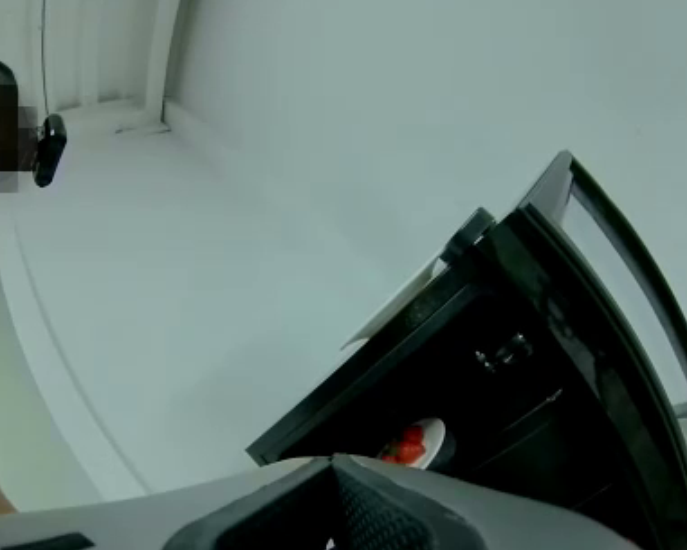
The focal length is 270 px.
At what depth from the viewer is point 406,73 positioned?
2.258 feet

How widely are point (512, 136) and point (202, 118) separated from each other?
1.34m

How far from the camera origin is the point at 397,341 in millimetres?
238

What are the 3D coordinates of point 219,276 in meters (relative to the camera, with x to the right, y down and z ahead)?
(-0.438, -0.003, 0.921)

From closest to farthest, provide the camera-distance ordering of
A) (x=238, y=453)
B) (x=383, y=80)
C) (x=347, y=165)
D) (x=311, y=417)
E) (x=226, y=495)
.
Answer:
(x=226, y=495), (x=311, y=417), (x=238, y=453), (x=383, y=80), (x=347, y=165)

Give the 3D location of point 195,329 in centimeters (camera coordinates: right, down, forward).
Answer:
(-45.4, 15.4, 76.4)

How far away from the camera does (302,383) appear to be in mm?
800

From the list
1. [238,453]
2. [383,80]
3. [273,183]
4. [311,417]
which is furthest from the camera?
[273,183]

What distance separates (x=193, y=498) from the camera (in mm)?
56

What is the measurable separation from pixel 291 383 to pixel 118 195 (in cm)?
104.9

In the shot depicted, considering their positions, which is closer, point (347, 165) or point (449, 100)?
point (449, 100)

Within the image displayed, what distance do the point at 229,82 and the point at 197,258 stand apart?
2.629 ft

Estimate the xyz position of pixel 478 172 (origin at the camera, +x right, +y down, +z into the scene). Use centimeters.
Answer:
(35.6, -28.2, 68.4)

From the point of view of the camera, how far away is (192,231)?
1.00 meters

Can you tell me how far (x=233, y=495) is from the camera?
6.1 cm

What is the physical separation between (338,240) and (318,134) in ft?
1.26

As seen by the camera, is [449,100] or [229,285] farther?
[229,285]

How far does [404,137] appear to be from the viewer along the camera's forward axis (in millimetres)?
769

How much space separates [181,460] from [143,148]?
1.46 m

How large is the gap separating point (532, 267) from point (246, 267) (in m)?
0.97

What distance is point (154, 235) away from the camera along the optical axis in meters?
0.91

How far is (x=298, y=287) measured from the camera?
1.04 metres

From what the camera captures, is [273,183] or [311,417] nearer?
[311,417]
